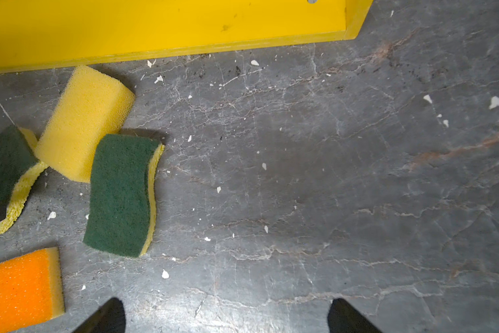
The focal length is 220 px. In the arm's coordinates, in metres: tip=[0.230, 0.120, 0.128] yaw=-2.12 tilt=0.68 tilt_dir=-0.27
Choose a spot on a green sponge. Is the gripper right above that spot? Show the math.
Green sponge: at (120, 226)
Spot straight below the gripper: (253, 261)
Offset right in the picture: about -0.125 m
Offset up in the picture: about 0.032 m
Picture right, in the arm's axes = (cos(yaw), sin(yaw)) = (cos(-2.12), sin(-2.12)) = (-0.522, -0.853)
Picture up, in the arm's axes = (-sin(yaw), cos(yaw)) = (0.853, -0.522)
Move = offset right * picture right + offset up * picture up = -0.125 * (-0.522, -0.853) + 0.032 * (0.853, -0.522) = (0.093, 0.090) m
Target = tip + move = (0.230, 0.120) + (0.093, 0.090) = (0.323, 0.210) m
Distance to move = sqrt(0.093^2 + 0.090^2) = 0.129 m
Lined up (within 0.02 m)? 0.129 >= 0.02, so no
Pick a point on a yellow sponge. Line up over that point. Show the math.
Yellow sponge: at (96, 100)
Spot straight below the gripper: (253, 261)
Offset right in the picture: about -0.165 m
Offset up in the picture: about 0.160 m
Picture right, in the arm's axes = (cos(yaw), sin(yaw)) = (cos(-2.12), sin(-2.12)) = (-0.522, -0.853)
Picture up, in the arm's axes = (-sin(yaw), cos(yaw)) = (0.853, -0.522)
Move = offset right * picture right + offset up * picture up = -0.165 * (-0.522, -0.853) + 0.160 * (0.853, -0.522) = (0.223, 0.057) m
Target = tip + move = (0.230, 0.120) + (0.223, 0.057) = (0.453, 0.177) m
Distance to move = sqrt(0.223^2 + 0.057^2) = 0.230 m
Lined up before moving (within 0.02 m)? 0.230 >= 0.02, so no
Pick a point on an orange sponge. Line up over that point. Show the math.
Orange sponge: at (12, 294)
Spot straight below the gripper: (253, 261)
Offset right in the picture: about -0.258 m
Offset up in the picture: about -0.035 m
Picture right, in the arm's axes = (cos(yaw), sin(yaw)) = (cos(-2.12), sin(-2.12)) = (-0.522, -0.853)
Picture up, in the arm's axes = (-sin(yaw), cos(yaw)) = (0.853, -0.522)
Move = offset right * picture right + offset up * picture up = -0.258 * (-0.522, -0.853) + (-0.035) * (0.853, -0.522) = (0.105, 0.238) m
Target = tip + move = (0.230, 0.120) + (0.105, 0.238) = (0.335, 0.358) m
Distance to move = sqrt(0.105^2 + 0.238^2) = 0.260 m
Lined up before moving (within 0.02 m)? 0.260 >= 0.02, so no
